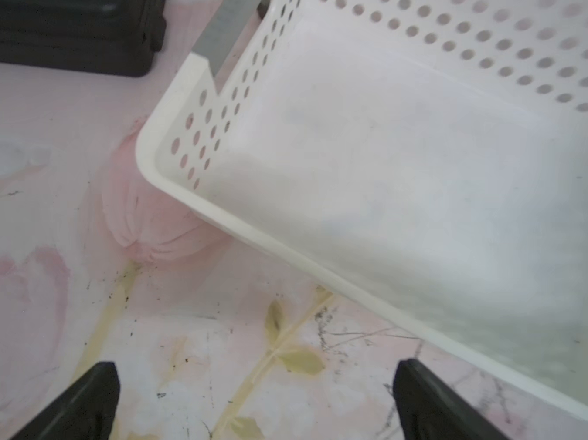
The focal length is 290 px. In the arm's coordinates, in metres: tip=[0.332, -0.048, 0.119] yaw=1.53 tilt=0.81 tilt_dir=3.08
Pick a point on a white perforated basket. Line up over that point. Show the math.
White perforated basket: pixel (434, 139)
Spot straight below the gripper: (253, 350)
Gap right in the image: about 0.139 m
Gap up in the image: about 0.140 m
Image right, in the arm's axes = (cos(yaw), sin(yaw)) = (cos(1.53), sin(1.53)) = (0.041, 0.999)
Image up, in the arm's axes = (-sin(yaw), cos(yaw)) = (-0.999, 0.041)
Move = gap right * image right + gap up * image up = 0.139 * (0.041, 0.999) + 0.140 * (-0.999, 0.041) = (-0.134, 0.145) m
Target = tip + move = (0.332, -0.048) + (-0.134, 0.145) = (0.198, 0.097) m
Distance to move = sqrt((-0.134)^2 + 0.145^2) = 0.197 m
Already lined up (within 0.02 m)? 0.197 >= 0.02, so no
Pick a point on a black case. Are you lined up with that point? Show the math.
Black case: pixel (54, 12)
Spot straight below the gripper: (253, 350)
Gap right in the image: about -0.125 m
Gap up in the image: about 0.185 m
Image right, in the arm's axes = (cos(yaw), sin(yaw)) = (cos(1.53), sin(1.53)) = (0.041, 0.999)
Image up, in the arm's axes = (-sin(yaw), cos(yaw)) = (-0.999, 0.041)
Move = gap right * image right + gap up * image up = -0.125 * (0.041, 0.999) + 0.185 * (-0.999, 0.041) = (-0.190, -0.117) m
Target = tip + move = (0.332, -0.048) + (-0.190, -0.117) = (0.142, -0.165) m
Distance to move = sqrt((-0.190)^2 + (-0.117)^2) = 0.223 m
Lined up (within 0.02 m)? 0.223 >= 0.02, so no
